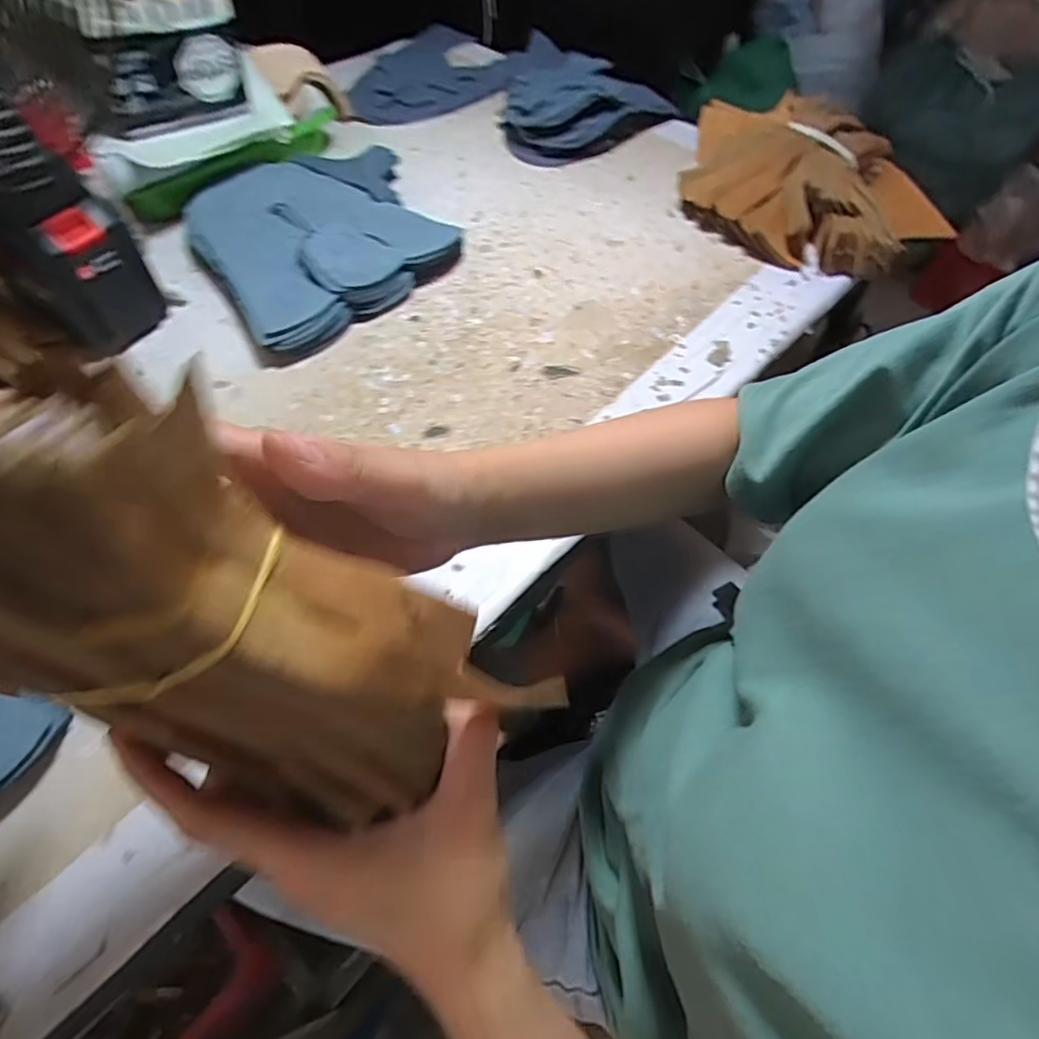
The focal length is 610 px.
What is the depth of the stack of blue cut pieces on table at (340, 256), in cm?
56.5
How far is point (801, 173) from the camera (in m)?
0.55
